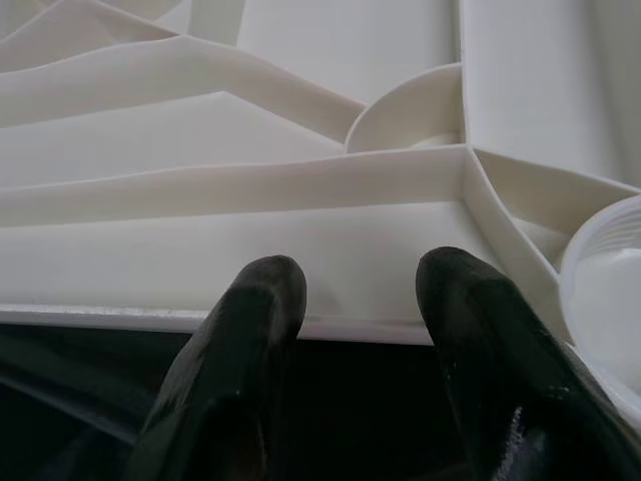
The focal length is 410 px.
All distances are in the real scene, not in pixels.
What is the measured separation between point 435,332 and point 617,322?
64mm

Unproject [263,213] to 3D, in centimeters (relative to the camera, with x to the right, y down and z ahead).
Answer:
(-2.4, -1.1, 15.9)

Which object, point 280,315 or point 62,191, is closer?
point 280,315

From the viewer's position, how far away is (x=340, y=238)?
14.9cm

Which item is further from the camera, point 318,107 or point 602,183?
point 318,107

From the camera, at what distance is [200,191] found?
15.7 cm

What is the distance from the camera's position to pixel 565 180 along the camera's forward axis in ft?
0.399

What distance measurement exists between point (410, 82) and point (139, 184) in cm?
10.8

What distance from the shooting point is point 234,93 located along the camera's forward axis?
18.3 centimetres

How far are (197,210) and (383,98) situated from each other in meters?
0.084

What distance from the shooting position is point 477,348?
0.067m

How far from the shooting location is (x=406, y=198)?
0.481 feet

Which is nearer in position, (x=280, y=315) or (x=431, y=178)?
(x=280, y=315)

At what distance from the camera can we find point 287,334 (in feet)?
0.254

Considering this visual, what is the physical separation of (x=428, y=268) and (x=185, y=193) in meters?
0.106

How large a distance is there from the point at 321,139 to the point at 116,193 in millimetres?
86

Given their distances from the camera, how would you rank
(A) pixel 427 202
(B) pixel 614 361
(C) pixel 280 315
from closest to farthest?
(C) pixel 280 315, (B) pixel 614 361, (A) pixel 427 202

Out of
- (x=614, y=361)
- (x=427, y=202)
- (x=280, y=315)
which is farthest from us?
(x=427, y=202)

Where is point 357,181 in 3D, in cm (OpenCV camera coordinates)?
(1.0, -2.1, 14.2)

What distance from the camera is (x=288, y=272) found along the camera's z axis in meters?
0.089

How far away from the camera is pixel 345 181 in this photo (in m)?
0.143

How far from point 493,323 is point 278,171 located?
0.317ft

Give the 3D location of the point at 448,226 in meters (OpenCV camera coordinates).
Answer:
(0.042, -0.005, 0.141)
